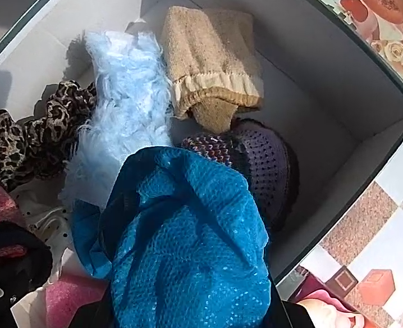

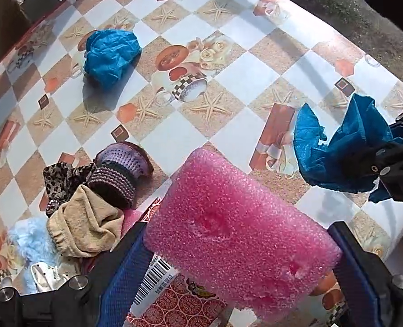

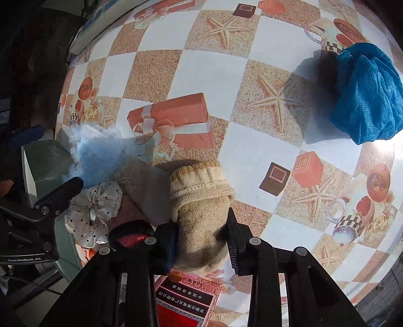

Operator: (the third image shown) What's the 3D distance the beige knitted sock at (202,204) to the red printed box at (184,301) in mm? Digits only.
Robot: 139
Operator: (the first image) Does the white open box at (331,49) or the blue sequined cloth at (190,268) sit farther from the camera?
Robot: white open box
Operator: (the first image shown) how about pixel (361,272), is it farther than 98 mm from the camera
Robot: Yes.
